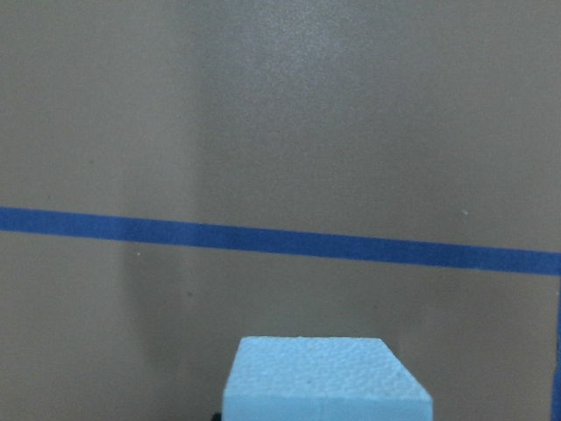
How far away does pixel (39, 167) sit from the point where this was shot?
Somewhere near 173 millimetres.
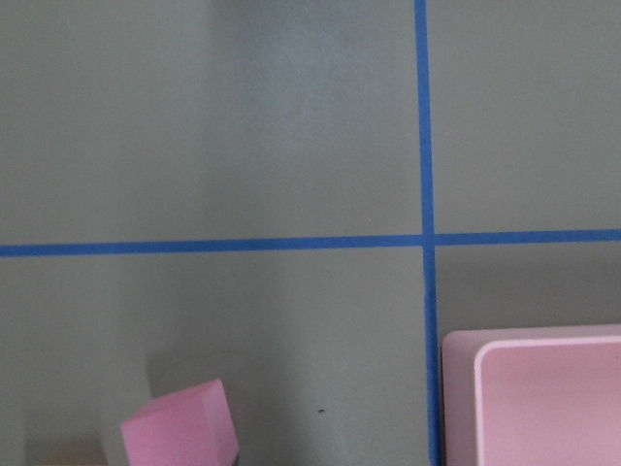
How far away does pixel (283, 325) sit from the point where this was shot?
Somewhere near 380 millimetres.
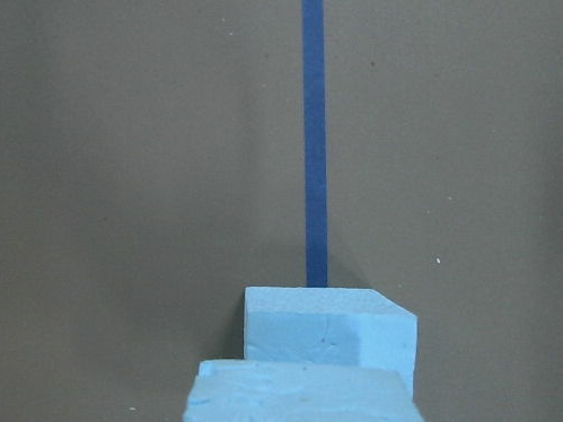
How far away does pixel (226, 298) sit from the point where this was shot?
Somewhere near 236 millimetres.
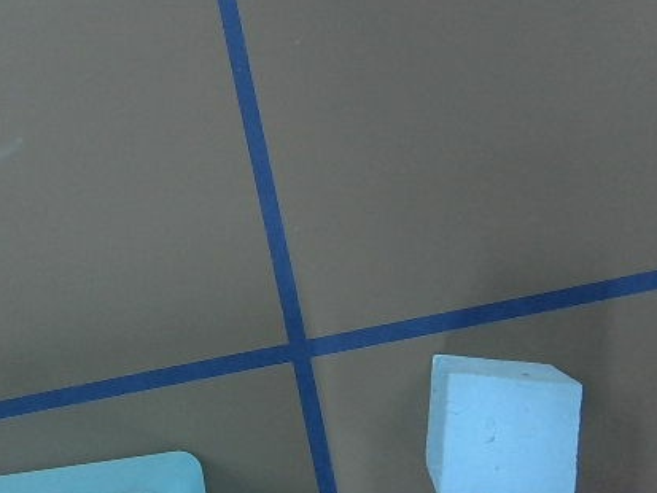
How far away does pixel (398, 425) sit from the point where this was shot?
Somewhere near 405 millimetres.
